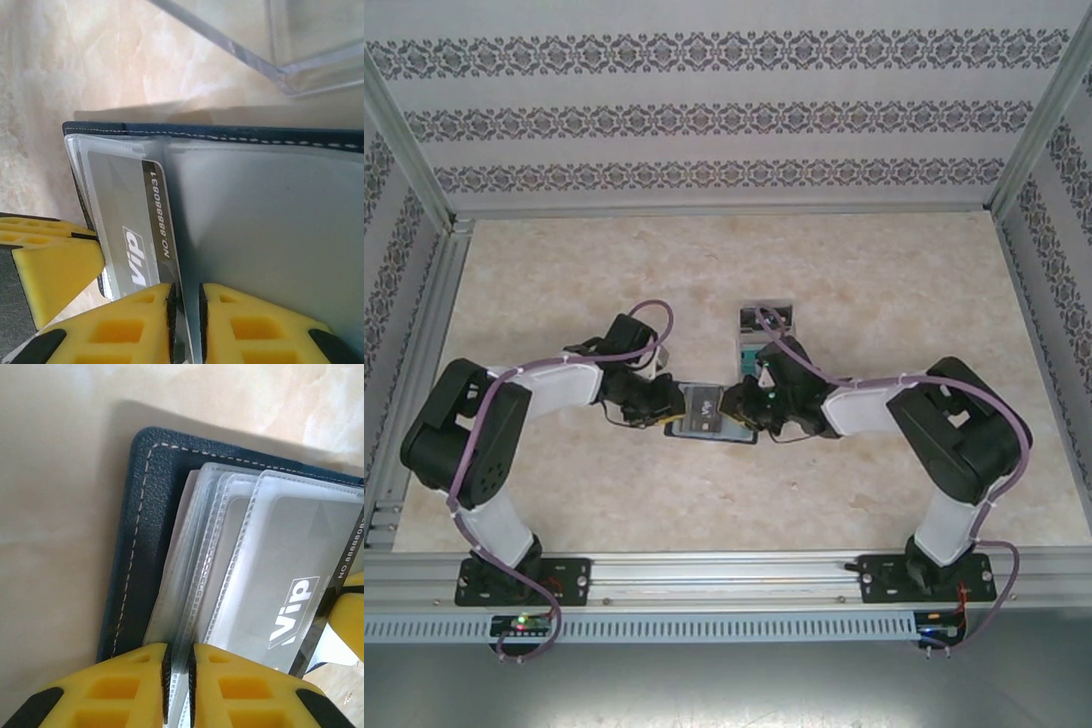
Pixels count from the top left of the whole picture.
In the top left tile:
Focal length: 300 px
Robot self-check: advance 1 cm in gripper direction; still short of the grey card near (125, 220)?
=> yes
Calculate the end-effector-frame translation, excluding approach, that aligns the gripper with the grey card near (125, 220).
=> 2.4 cm left; 1.0 cm up
